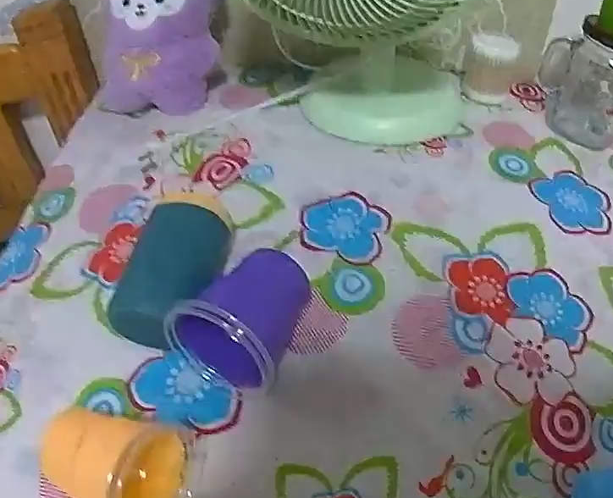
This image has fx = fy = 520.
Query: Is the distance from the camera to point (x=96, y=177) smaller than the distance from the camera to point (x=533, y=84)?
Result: Yes
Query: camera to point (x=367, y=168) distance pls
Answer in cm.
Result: 48.8 centimeters
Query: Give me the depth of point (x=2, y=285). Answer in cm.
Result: 42.5 centimeters
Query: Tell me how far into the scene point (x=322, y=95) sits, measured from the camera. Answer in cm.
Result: 54.5 centimeters
